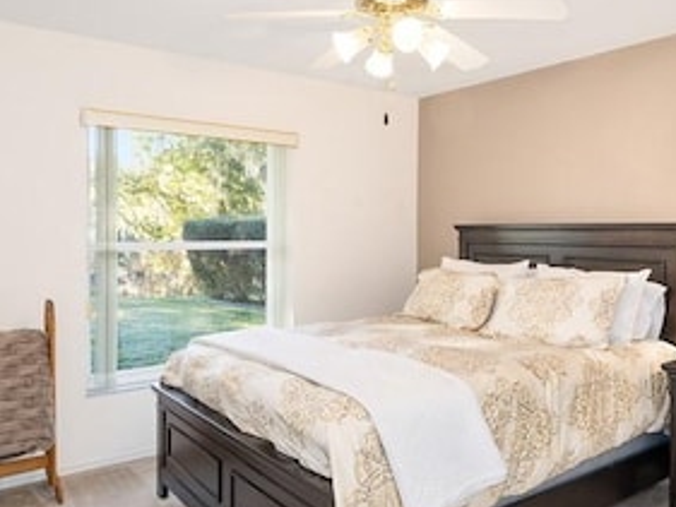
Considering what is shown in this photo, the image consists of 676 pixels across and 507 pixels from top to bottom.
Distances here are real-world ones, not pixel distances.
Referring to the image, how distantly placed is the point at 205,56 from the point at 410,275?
7.58 feet

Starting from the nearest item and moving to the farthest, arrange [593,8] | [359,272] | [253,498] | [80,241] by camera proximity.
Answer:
1. [253,498]
2. [593,8]
3. [80,241]
4. [359,272]

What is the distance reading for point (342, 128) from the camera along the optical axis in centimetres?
478

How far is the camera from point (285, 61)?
4158 millimetres

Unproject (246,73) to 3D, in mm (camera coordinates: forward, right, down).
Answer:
(4300, -587, -1201)

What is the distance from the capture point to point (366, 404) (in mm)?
2216

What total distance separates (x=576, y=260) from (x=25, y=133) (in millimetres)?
3253

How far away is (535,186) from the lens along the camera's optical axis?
4.26 m

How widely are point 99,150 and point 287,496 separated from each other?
2.50 meters

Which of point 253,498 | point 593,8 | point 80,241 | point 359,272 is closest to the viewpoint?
point 253,498

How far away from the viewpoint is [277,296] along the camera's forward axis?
4.66m

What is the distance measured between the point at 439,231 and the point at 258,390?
2834mm

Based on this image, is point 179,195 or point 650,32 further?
point 179,195

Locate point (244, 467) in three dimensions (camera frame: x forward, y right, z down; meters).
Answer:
(2.60, -0.36, 0.84)

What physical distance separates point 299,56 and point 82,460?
2.70m

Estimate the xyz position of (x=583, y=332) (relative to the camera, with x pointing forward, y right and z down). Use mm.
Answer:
(3207, 1256, 399)

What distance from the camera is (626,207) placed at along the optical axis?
12.3 ft

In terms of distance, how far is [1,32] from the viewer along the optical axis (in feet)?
11.5

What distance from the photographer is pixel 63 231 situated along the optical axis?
373 centimetres

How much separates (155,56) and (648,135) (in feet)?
9.71

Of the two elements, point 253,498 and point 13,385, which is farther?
point 13,385

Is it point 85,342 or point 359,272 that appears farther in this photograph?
point 359,272

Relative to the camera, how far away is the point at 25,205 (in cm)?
361
